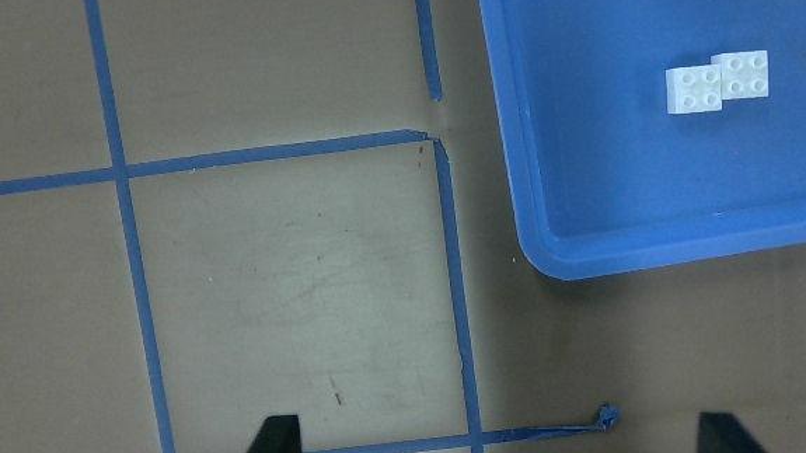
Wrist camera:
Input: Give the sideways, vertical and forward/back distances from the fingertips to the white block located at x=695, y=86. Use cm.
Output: 15.7 cm to the right; 9.7 cm up; 30.2 cm forward
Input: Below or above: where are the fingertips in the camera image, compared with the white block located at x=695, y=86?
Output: below
